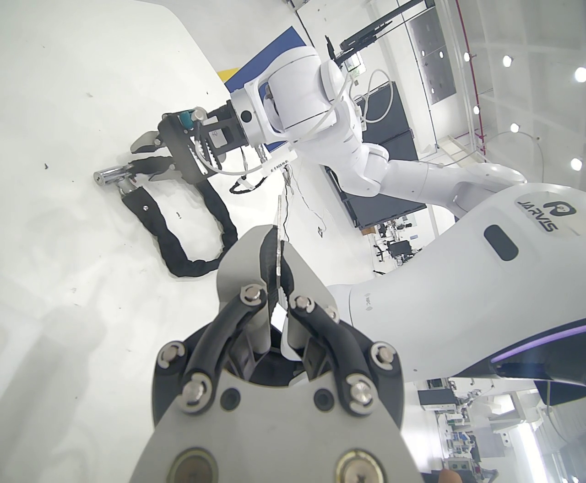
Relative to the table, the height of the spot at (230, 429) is 24 cm.
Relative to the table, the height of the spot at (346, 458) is 27 cm.
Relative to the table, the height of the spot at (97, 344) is 0 cm.
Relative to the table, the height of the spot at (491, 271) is 39 cm.
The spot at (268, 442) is 25 cm above the table.
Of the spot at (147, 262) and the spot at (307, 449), the spot at (307, 449) is higher.
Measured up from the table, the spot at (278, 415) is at 25 cm.
